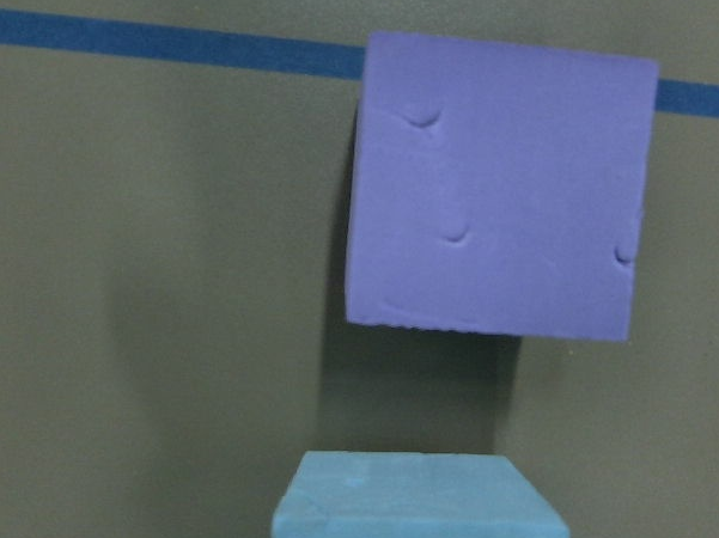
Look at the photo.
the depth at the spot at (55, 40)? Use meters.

About 0.165 m.

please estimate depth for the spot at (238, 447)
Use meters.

Depth: 0.177 m.

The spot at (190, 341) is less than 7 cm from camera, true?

No.

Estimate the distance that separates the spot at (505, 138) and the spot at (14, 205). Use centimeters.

Just about 14.5 cm.

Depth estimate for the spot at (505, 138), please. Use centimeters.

Close to 11.4 cm.

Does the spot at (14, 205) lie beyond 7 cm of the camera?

Yes.

